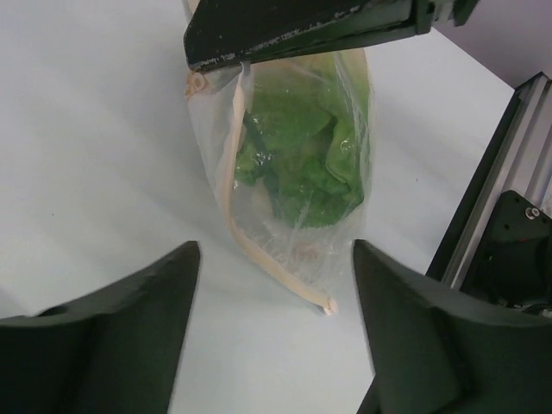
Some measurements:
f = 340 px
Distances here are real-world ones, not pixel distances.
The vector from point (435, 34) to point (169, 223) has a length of 42.5 cm.
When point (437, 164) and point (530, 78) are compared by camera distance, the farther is point (530, 78).
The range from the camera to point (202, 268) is 29.4 cm.
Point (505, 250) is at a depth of 33.3 cm.
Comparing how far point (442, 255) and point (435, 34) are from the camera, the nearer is point (442, 255).
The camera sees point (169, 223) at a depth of 29.8 cm.
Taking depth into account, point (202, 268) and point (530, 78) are 53.3 cm apart.
